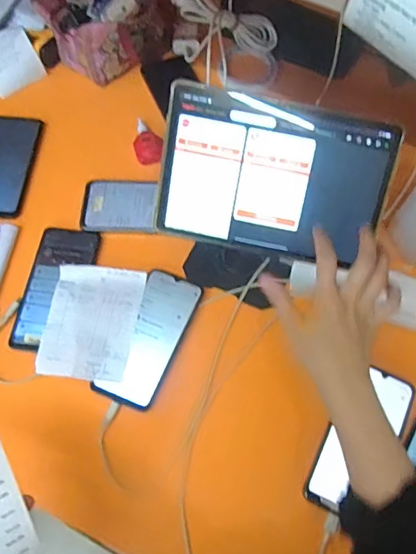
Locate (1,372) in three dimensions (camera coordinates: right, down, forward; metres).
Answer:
(-0.235, 0.110, 0.540)

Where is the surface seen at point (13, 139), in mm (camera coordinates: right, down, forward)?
(-278, -197, 689)

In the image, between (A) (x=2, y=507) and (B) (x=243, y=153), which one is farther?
(B) (x=243, y=153)

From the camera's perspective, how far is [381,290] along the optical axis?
0.426 meters

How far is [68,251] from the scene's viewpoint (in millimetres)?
607

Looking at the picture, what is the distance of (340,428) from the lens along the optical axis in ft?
1.239

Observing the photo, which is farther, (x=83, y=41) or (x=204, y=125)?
(x=83, y=41)

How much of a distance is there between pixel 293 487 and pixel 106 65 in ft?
2.073

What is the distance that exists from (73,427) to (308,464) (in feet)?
0.867

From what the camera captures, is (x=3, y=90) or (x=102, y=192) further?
(x=3, y=90)

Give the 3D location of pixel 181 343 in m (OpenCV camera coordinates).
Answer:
(-0.031, 0.081, 0.549)

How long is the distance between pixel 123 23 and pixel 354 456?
610 millimetres

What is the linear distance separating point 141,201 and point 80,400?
0.273 metres

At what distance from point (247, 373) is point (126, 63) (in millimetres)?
501

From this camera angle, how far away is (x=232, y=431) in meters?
0.507

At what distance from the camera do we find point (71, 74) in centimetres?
73.0

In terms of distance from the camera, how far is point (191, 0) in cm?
64.4

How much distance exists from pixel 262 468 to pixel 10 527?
249 millimetres

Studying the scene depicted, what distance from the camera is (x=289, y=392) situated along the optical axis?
1.677 ft

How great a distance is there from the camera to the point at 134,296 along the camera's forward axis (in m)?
0.569

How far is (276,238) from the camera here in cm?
52.8

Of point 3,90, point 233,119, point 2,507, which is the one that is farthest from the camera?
point 3,90

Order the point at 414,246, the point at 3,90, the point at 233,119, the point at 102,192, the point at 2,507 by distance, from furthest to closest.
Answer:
the point at 3,90, the point at 102,192, the point at 414,246, the point at 233,119, the point at 2,507
